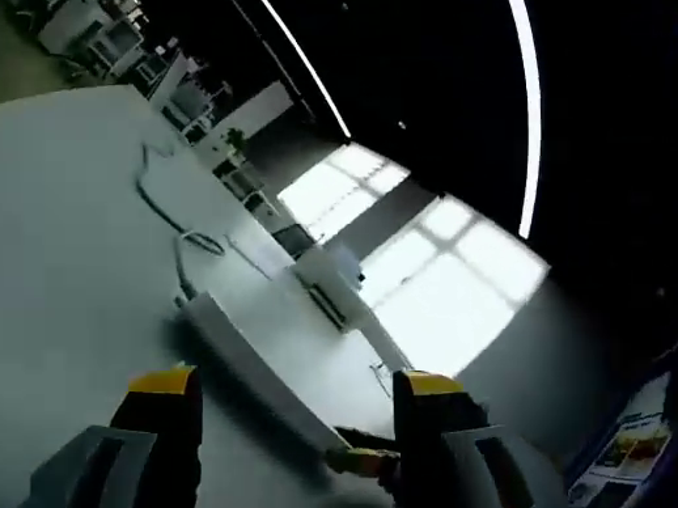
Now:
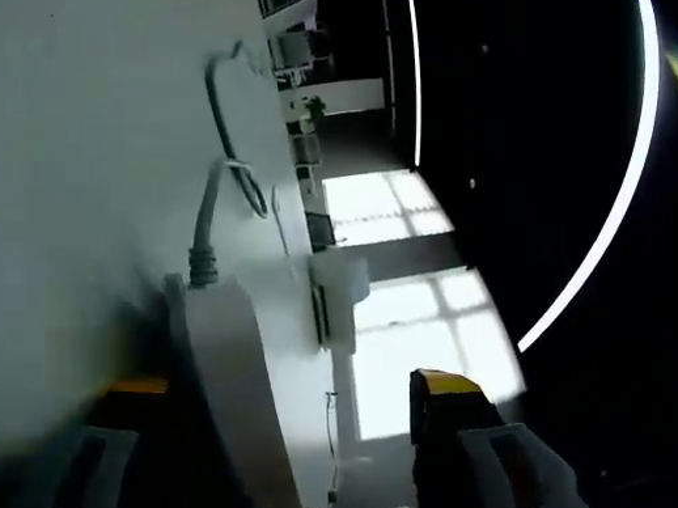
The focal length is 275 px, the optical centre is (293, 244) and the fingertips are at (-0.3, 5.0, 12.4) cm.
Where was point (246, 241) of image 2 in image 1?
[223, 289]
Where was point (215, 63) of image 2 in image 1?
[139, 178]
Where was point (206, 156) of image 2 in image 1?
[164, 238]
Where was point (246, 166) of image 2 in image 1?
[194, 231]
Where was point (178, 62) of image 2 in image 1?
[105, 182]
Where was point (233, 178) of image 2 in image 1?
[190, 243]
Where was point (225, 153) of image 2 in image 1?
[177, 230]
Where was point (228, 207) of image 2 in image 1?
[196, 265]
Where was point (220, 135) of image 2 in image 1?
[166, 221]
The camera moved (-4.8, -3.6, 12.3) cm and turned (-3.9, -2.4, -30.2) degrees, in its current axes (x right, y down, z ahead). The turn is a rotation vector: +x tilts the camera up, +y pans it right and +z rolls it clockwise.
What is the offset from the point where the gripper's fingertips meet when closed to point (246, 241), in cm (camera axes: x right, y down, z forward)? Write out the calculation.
Match in image 1: (223, 289)
Lens distortion: small
Corrected for the turn = (223, 289) rotated by (3.9, 2.4, 30.2) degrees = (227, 233)
Parallax in x = 227 - 246 = -19 px
Pixels from centre = 227 - 293 = -66 px
Depth = (focal length · move right - pixels from centre · move ahead) / parallax = (275 · (-4.8) - (-66) · 12.3) / (-19) = (-1320 - (-811.8)) / (-19) = -508.2 / (-19) = 26.7 cm
Right of the camera = (x - centre x) · depth / focal length = (246 - 293) · 26.7 / 275 = -4.6 cm
Down from the camera = (y - centre y) · depth / focal length = (241 - 244) · 26.7 / 275 = -0.3 cm
From the fingertips = (right, down, depth) - fingertips = (-4.6, -0.3, 26.7) - (-0.3, 5.0, 12.4) = (-4.3, -5.3, 14.3) cm
If I closed now, would that point be between the fingertips? no
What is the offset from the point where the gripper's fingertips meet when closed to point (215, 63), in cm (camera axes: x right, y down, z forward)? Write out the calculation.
Match in image 1: (139, 178)
Lens distortion: too large to triangulate
Depth ≈ 22.1 cm
Right of the camera ≈ -7.7 cm
Down from the camera ≈ -17.9 cm
From the fingertips = (right, down, depth) - fingertips = (-7.7, -17.9, 22.1) - (-0.3, 5.0, 12.4) = (-7.4, -22.9, 9.7) cm
If I closed now, would that point be between the fingertips? no
